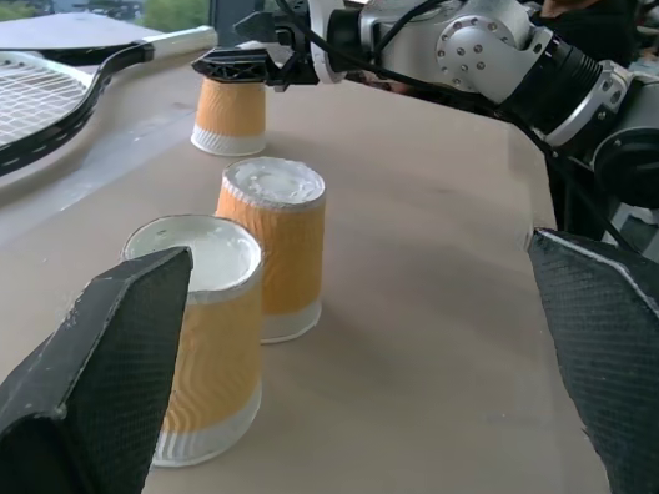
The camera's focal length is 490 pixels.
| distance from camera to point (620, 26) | 867 millimeters |
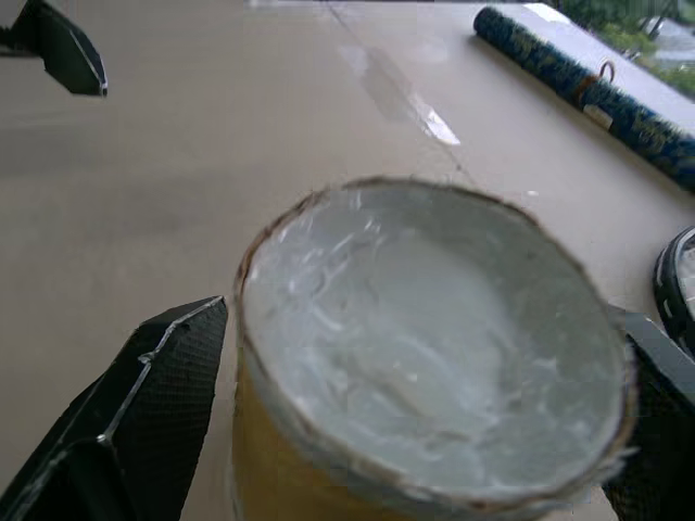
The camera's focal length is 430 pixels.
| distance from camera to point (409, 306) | 70 millimeters |
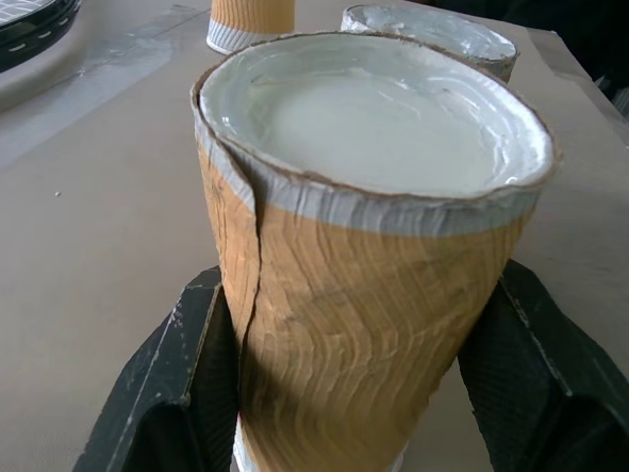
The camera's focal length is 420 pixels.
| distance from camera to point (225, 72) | 76 millimeters |
